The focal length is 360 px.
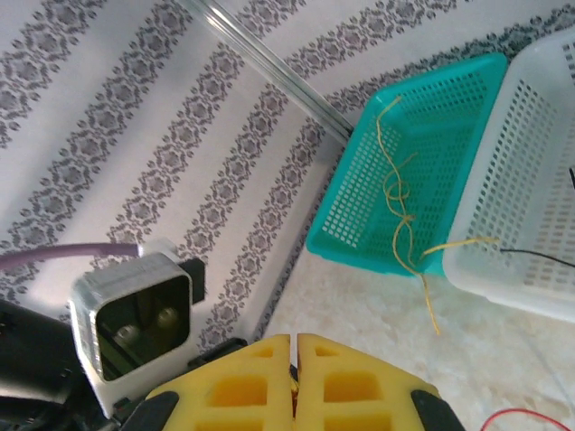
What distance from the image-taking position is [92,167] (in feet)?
2.11

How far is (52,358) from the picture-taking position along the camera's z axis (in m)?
0.20

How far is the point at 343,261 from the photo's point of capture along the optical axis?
0.54 m

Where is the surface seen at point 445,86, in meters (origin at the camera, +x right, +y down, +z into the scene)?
(0.262, -0.214, 0.588)

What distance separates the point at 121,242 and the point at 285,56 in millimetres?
522

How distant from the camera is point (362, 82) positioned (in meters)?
0.76

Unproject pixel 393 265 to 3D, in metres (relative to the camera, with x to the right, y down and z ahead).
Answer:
(0.139, 0.065, 0.463)

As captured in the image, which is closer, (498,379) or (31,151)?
(498,379)

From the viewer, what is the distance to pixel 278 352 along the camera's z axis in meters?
0.08

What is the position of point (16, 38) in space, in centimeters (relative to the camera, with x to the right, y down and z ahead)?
(-43.8, -28.7, 57.4)

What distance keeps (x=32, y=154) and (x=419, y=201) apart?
2.172ft

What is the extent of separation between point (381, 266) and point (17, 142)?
61.0 cm

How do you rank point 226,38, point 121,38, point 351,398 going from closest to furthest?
point 351,398 < point 121,38 < point 226,38

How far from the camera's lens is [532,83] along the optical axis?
0.47m

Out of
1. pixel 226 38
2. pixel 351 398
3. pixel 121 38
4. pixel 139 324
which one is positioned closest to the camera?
pixel 351 398

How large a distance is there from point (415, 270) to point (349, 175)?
273 mm

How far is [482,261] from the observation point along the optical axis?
42.1 cm

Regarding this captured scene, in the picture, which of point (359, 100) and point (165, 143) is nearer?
point (165, 143)

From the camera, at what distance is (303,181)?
0.90 meters

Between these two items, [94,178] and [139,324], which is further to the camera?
[94,178]

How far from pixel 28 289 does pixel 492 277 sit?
71.0cm

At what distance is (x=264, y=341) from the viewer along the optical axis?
0.08 m

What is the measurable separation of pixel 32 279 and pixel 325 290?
0.52 metres
